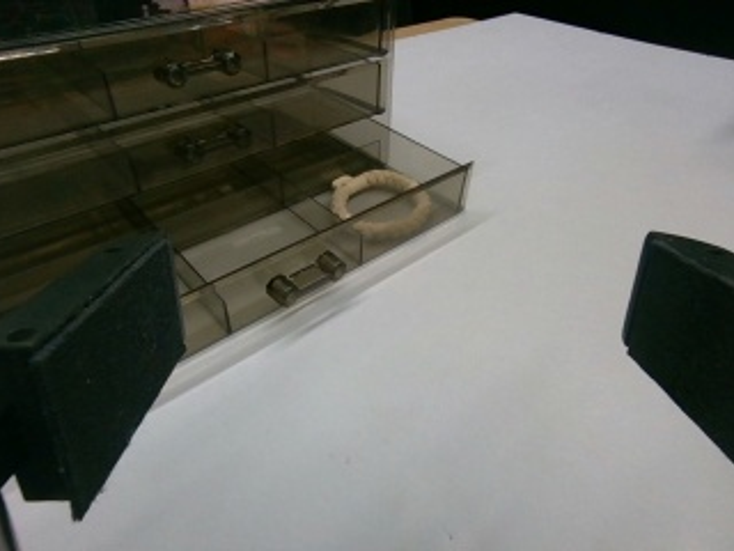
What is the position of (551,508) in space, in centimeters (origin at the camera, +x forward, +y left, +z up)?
(15.2, -5.7, -7.2)

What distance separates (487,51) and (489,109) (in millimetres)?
182

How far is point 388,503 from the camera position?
0.503 ft

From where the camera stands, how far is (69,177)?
19.6cm

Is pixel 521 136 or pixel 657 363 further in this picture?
pixel 521 136

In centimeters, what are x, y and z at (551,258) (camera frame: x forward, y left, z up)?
(25.5, -9.5, 0.9)

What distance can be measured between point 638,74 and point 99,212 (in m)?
0.519

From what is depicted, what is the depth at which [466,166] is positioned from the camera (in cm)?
26.3

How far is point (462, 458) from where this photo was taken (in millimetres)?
166

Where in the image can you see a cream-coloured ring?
(381,200)

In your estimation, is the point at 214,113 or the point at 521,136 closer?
the point at 214,113

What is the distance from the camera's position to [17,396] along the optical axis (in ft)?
0.193

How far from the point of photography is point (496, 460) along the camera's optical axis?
0.165m

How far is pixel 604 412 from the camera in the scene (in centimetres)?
18.0

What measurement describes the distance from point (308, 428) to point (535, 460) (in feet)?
0.254

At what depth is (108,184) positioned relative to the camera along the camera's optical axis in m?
0.207

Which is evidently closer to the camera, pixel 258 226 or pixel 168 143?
pixel 168 143

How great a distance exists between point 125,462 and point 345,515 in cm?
7.5
